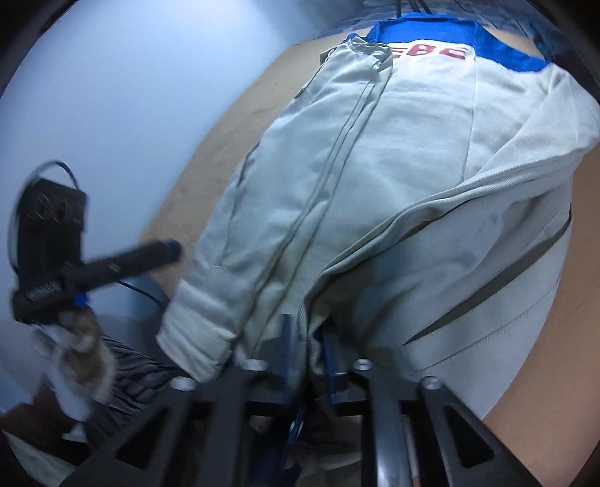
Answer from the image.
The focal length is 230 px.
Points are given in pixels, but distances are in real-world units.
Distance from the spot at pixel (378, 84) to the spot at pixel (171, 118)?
The distance is about 459 millimetres.

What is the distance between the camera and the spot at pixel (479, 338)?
Maybe 109 millimetres.

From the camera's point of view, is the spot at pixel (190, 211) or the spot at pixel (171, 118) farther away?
The spot at pixel (171, 118) lies farther out.

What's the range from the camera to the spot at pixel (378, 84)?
It's 207 millimetres away.

